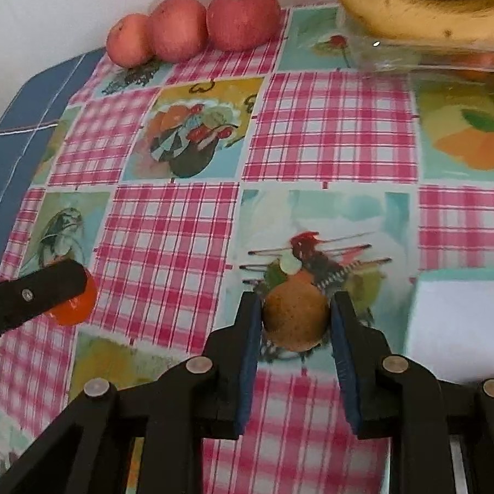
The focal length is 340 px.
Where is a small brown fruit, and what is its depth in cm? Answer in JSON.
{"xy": [296, 317], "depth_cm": 11.1}
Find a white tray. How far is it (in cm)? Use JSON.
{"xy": [485, 321], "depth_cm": 16.2}
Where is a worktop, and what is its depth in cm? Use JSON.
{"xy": [337, 125], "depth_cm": 24.1}
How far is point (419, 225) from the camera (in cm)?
19.7
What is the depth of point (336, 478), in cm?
14.4
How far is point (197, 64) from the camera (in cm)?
32.9
